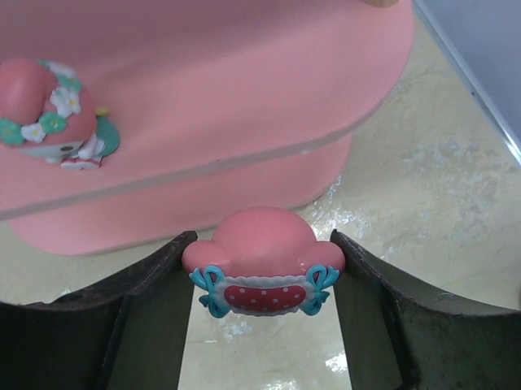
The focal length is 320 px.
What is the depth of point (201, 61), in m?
0.191
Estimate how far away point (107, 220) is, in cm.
33.6
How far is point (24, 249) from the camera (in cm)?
35.8
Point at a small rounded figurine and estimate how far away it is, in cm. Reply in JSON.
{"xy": [263, 264], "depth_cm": 10.9}
